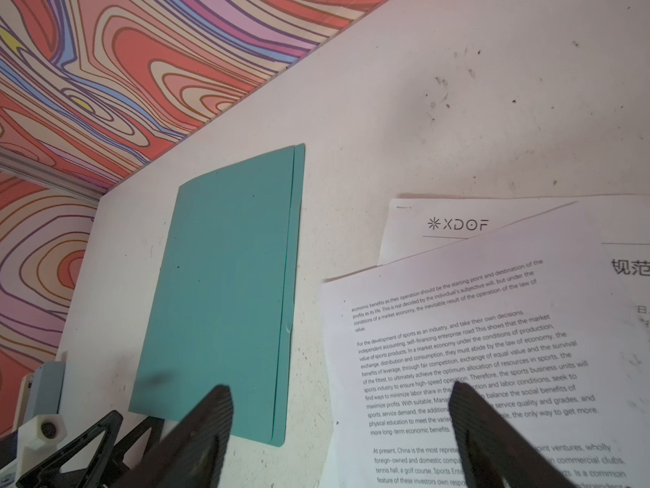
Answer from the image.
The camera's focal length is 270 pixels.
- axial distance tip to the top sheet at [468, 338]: 3.3 in.
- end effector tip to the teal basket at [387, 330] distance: No teal basket in view.
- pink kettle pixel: Pink kettle not found.
